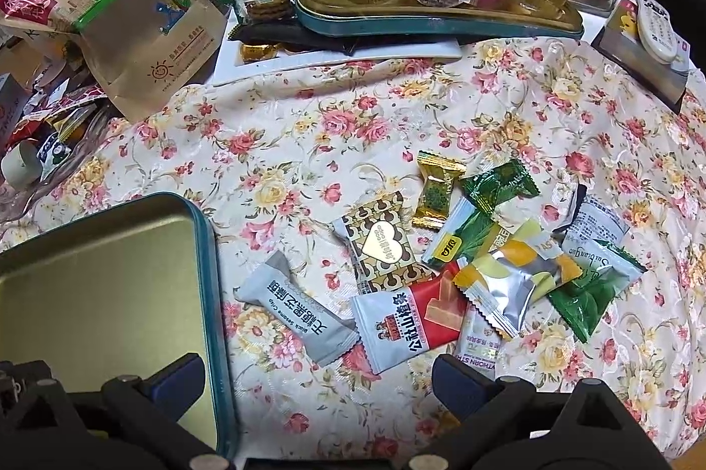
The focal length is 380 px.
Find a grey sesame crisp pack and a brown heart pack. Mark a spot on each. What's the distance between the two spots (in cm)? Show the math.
Grey sesame crisp pack: at (294, 311), depth ≈ 22.1 cm
Brown heart pack: at (382, 249), depth ≈ 22.5 cm
Gap in the image plane ≈ 6.5 cm
Depth gap = 22.5 − 22.1 = 0.4 cm
Total distance = √(gap in the image plane² + depth gap²) = √(6.5² + 0.4²) = 6.5 cm
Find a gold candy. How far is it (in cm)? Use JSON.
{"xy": [435, 187], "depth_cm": 23.4}
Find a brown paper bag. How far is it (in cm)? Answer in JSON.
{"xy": [152, 42], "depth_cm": 27.9}
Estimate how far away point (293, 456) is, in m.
0.212
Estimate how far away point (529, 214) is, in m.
0.232
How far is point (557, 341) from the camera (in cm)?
20.6
